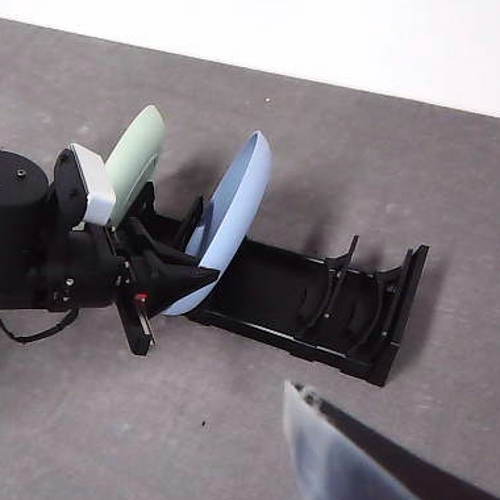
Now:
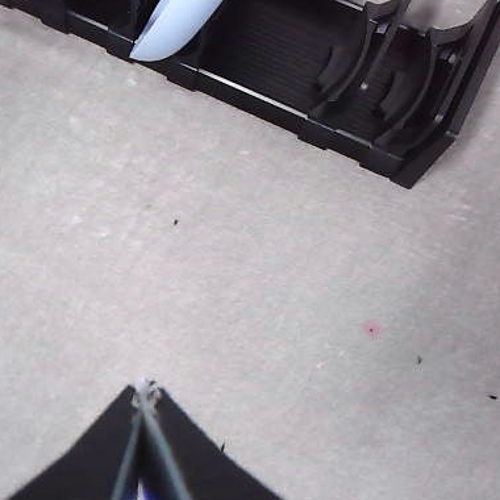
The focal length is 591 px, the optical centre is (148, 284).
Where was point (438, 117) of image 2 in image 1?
[384, 333]
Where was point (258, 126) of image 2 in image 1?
[259, 348]
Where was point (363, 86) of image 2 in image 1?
[326, 315]
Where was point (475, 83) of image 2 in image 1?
[406, 308]
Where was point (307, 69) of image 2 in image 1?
[290, 305]
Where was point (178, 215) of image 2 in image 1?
[205, 417]
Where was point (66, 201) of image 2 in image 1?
[118, 413]
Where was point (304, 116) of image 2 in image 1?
[291, 338]
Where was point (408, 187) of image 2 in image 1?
[381, 385]
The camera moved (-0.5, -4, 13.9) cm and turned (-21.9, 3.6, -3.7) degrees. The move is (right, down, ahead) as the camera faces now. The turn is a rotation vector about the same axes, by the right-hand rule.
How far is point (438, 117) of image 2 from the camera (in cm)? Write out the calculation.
Same point in image 1: (384, 333)
Lens distortion: small
Corrected for the turn = (384, 333) rotated by (21.9, -3.6, 3.7) degrees = (353, 118)
Shift in x = 353 − 438 = -85 px
Pixels from centre = 353 − 148 = 205 px
Depth = (focal length × move right − pixels from centre × move ahead) ÷ shift = (591 × (-0.5) − 205 × 13.9) ÷ (-85) = (-295.5 − 2849.5) ÷ (-85) = -3145 ÷ (-85) = 37.0 cm
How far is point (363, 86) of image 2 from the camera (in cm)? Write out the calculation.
Same point in image 1: (326, 315)
Lens distortion: small
Corrected for the turn = (326, 315) rotated by (21.9, -3.6, 3.7) degrees = (299, 94)
Shift in x = 299 − 363 = -64 px
Pixels from centre = 299 − 148 = 151 px
Depth = (focal length × move right − pixels from centre × move ahead) ÷ shift = (591 × (-0.5) − 151 × 13.9) ÷ (-64) = (-295.5 − 2098.9) ÷ (-64) = -2394.4 ÷ (-64) = 37.4 cm
